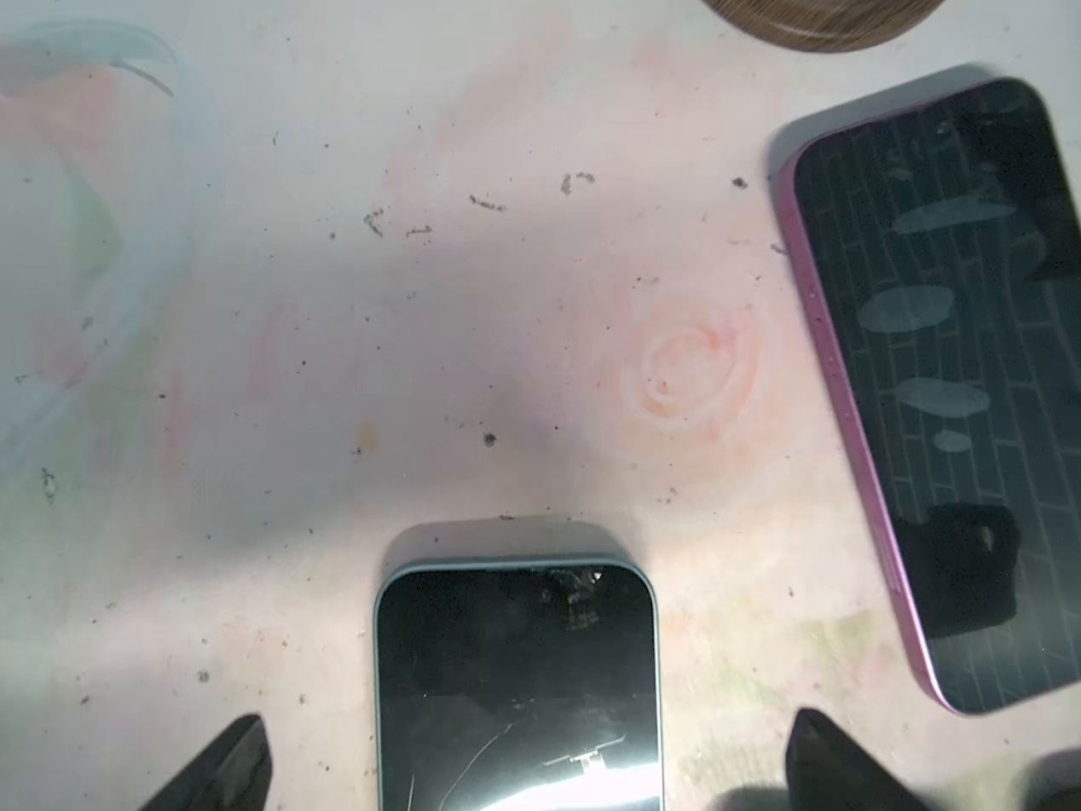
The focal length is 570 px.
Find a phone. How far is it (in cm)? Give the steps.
Pixel: (514, 647)
Opposite edges: (378, 721), (658, 712)
Span in pixels = √((658 − 378)² + (721 − 712)²) = 280 px
Physical span ≈ 7.1 cm
Distance from the camera = focal length × physical span / span in pixels = 570 × 7.1 / 280 = 14.5 cm
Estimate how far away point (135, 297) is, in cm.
15.6
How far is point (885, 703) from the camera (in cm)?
15.6
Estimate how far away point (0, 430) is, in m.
0.15
